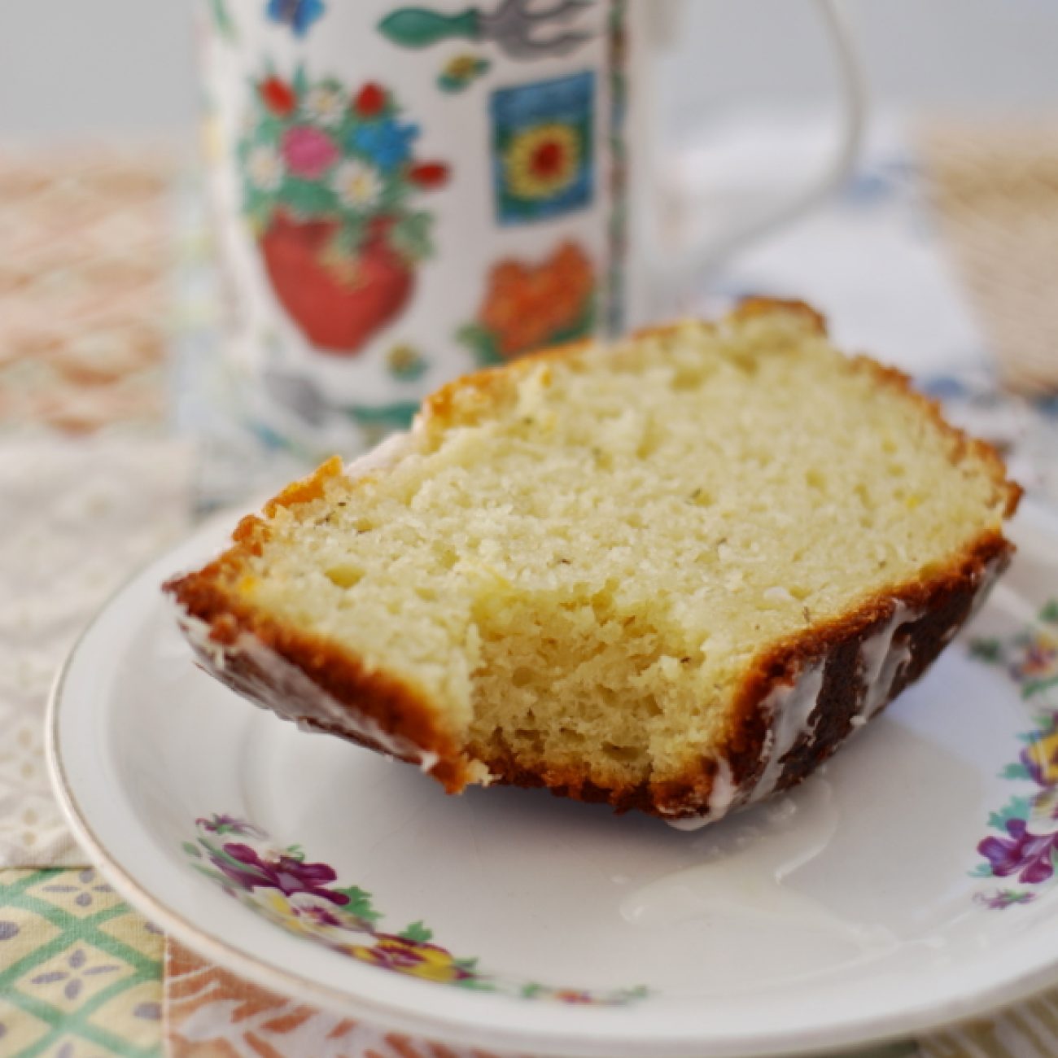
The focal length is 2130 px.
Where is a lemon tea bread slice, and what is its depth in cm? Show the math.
Position in the image: (618, 568)
Endpoints: (193, 638), (1018, 492)
Span in pixels = sqrt((1018 - 193)^2 + (638 - 492)^2) = 838 px
True span: about 10.0 cm
Depth = focal length * true span / span in pixels = 2130 * 10.0 / 838 = 25.4 cm
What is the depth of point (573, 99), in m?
0.33
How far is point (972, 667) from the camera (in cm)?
28.5
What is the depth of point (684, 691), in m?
0.25
